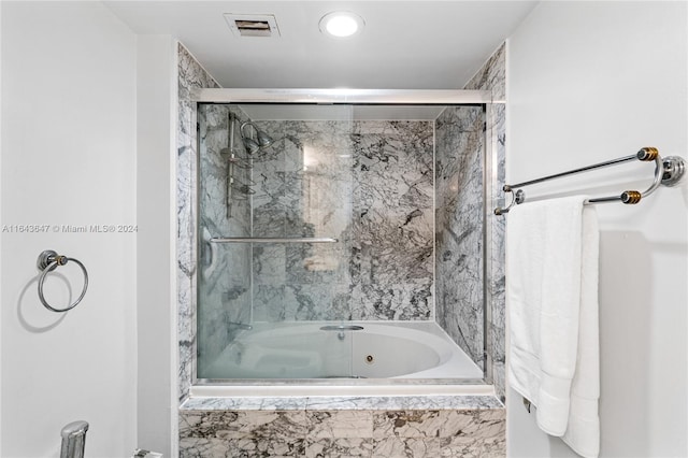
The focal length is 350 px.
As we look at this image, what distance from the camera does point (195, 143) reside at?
1.73 m

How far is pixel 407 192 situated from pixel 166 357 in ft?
6.55

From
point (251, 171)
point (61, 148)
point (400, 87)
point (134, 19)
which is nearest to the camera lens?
point (61, 148)

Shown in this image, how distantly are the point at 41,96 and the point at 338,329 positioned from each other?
149 cm

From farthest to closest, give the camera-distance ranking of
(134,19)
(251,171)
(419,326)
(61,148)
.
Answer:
(419,326) → (251,171) → (134,19) → (61,148)

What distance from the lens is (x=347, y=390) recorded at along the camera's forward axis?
5.41ft

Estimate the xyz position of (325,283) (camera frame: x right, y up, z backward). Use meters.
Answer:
(-0.10, -0.28, -1.80)

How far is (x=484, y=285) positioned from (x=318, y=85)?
146 centimetres

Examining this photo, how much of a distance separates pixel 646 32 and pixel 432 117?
1.90 meters

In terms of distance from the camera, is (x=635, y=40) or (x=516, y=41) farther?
(x=516, y=41)

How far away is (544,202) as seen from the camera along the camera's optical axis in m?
1.08

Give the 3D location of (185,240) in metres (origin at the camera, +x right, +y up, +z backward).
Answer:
(-0.74, -0.05, -1.64)

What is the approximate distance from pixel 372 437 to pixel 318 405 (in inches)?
10.3

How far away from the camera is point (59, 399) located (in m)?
1.14

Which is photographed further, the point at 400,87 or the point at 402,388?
the point at 400,87

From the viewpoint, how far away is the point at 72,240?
1190 mm

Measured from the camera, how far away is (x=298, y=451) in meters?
1.52

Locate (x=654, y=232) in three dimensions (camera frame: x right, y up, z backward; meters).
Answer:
(0.72, -0.01, -0.82)

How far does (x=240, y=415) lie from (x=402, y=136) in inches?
86.7

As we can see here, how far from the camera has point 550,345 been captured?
978 millimetres

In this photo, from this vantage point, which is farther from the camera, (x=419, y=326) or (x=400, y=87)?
(x=419, y=326)

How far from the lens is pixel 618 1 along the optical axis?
2.96 ft

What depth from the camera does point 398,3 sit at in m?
1.31
